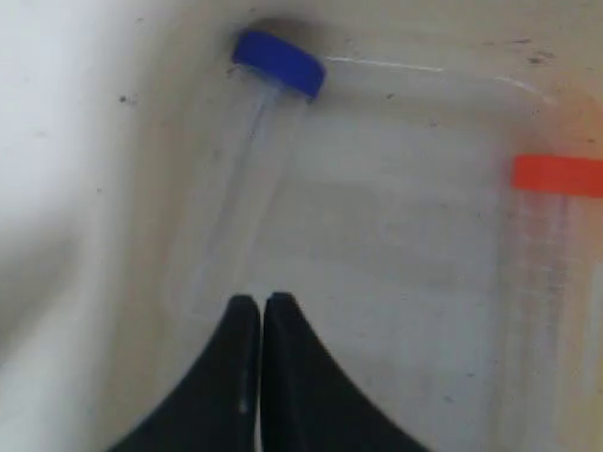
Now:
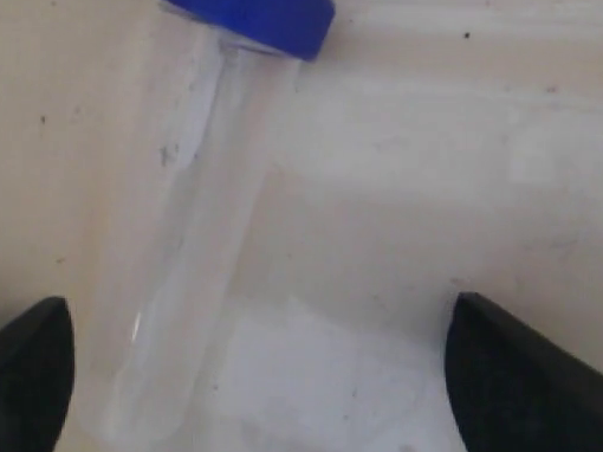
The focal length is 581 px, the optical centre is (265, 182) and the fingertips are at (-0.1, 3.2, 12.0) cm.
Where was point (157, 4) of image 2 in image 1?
[229, 66]
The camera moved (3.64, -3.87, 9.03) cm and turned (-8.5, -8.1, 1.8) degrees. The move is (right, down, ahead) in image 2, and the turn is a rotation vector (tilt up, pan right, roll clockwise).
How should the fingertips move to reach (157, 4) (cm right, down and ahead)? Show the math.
Same point in image 1: (229, 66)
Lens distortion: small
With the camera's turn undone = (229, 66) rotated by (8.5, 8.1, -1.8) degrees = (306, -27)
Parallax in x = 306 - 157 = 149 px
Pixels from centre = 306 - 265 = 41 px
Depth = (focal length × move right - pixels from centre × move ahead) / parallax = (581 × 3.64 - 41 × 9.03) / 149 = (2114.84 - 370.23) / 149 = 1744.61 / 149 = 11.7 cm
Right of the camera = (x - centre x) × depth / focal length = (157 - 265) × 11.7 / 581 = -2.2 cm
Down from the camera = (y - centre y) × depth / focal length = (4 - 182) × 11.7 / 581 = -3.6 cm
From the fingertips = (right, down, depth) - fingertips = (-2.2, -3.6, 11.7) - (-0.1, 3.2, 12.0) = (-2.1, -6.8, -0.3) cm
If I closed now, would that point be between the fingertips? no
